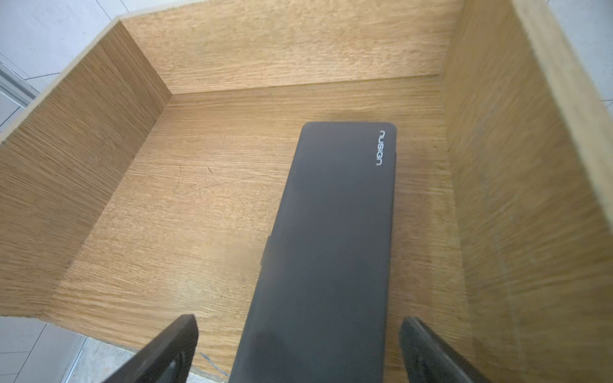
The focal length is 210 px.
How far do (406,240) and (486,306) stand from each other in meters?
0.046

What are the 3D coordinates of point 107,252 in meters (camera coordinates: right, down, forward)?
(-0.167, 0.042, 0.187)

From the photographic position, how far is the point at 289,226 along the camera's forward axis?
0.132 meters

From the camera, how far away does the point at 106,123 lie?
0.686 ft

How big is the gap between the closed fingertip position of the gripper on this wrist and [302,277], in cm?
2.4

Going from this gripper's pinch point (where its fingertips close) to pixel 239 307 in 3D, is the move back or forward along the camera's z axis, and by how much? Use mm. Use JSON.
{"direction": "forward", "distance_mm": 47}

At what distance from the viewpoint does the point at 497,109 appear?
0.103 m

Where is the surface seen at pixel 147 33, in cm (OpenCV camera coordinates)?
(-15.4, -15.9, 21.9)

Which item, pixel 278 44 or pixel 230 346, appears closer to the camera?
pixel 230 346

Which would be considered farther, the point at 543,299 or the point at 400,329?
the point at 400,329

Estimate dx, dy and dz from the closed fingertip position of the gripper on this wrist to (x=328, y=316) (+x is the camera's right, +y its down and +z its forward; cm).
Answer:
(1.4, 0.3, 1.0)

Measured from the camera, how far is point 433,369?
0.237ft

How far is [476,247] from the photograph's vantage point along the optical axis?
0.111m

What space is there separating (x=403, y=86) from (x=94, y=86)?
28.3 centimetres

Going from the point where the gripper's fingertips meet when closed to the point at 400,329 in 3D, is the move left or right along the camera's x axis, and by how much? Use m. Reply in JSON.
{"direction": "right", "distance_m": 0.045}

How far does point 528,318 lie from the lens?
7.7 cm

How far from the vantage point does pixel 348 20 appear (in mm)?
173

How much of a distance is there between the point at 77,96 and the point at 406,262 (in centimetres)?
29.0

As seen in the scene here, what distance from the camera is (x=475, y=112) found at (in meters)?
0.123

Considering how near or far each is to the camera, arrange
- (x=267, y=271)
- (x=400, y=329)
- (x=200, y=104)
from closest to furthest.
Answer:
(x=400, y=329) < (x=267, y=271) < (x=200, y=104)

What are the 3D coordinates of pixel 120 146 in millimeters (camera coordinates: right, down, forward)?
(-183, -51, 222)

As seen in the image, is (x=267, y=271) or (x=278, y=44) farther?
(x=278, y=44)

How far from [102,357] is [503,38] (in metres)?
0.780

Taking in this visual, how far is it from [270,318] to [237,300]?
0.043 metres

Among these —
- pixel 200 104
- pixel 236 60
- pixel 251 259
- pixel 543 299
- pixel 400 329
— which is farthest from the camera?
pixel 200 104

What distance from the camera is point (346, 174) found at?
139 millimetres

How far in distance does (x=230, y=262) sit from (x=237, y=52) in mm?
189
